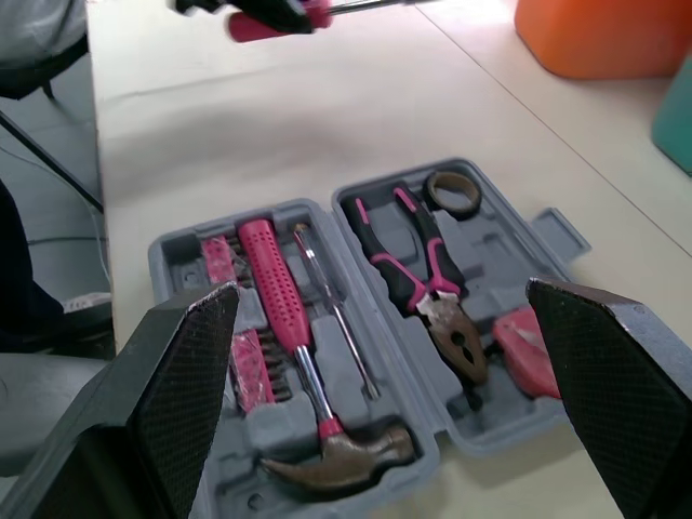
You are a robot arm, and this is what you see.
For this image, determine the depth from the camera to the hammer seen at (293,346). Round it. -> The depth is 25 cm.
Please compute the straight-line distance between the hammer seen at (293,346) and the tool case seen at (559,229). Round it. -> About 19 cm apart.
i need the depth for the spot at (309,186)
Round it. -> It's about 34 cm away.
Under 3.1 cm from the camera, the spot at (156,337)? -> no
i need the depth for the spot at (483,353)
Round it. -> 25 cm.
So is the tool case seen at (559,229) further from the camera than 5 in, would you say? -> yes
